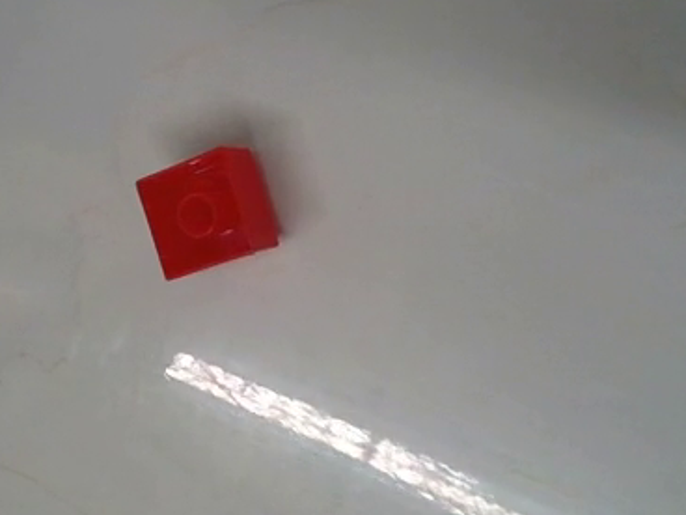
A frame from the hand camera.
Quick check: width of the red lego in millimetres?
About 38 mm.
